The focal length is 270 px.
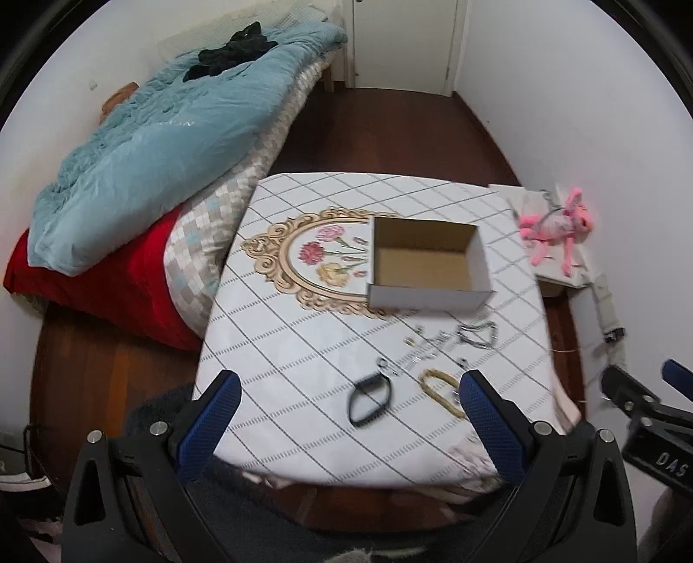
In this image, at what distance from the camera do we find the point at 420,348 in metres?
0.371

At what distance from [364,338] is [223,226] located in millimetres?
368

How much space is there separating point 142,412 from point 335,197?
1.729 feet

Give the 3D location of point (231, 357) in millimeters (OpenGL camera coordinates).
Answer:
(-176, -94, -367)

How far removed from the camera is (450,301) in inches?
14.37

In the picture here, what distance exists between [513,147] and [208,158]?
1.455 m

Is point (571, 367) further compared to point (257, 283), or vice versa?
point (571, 367)

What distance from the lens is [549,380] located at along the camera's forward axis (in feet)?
1.083

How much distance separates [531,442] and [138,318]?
756 mm

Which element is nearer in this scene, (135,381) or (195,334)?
(195,334)

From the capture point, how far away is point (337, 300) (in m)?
0.408

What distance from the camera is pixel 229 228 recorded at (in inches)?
20.18

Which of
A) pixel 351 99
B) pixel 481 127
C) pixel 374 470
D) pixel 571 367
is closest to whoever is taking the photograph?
pixel 374 470

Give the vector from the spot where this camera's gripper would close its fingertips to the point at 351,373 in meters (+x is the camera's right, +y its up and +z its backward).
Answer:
(0.005, -0.074, -0.227)

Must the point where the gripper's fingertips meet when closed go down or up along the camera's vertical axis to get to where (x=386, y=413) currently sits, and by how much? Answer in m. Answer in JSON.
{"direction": "down", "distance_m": 0.124}

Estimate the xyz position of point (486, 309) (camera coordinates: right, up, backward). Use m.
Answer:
(0.226, -0.024, -0.395)

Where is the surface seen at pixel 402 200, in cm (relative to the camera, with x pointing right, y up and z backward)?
(10.9, 18.8, -50.4)

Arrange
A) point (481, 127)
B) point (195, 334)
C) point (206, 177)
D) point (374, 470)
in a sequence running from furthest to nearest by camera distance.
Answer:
point (481, 127) > point (195, 334) > point (206, 177) > point (374, 470)

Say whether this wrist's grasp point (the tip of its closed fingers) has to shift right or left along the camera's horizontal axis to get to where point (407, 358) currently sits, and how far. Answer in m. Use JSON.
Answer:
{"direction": "right", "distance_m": 0.084}

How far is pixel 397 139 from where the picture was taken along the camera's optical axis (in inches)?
54.22

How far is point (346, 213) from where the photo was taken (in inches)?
19.29

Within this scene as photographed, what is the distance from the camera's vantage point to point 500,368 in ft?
1.148

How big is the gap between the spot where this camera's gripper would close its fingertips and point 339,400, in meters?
0.236

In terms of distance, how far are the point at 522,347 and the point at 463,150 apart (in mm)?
1443

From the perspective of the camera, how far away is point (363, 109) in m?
1.575

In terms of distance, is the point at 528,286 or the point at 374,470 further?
the point at 528,286

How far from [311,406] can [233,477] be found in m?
0.155
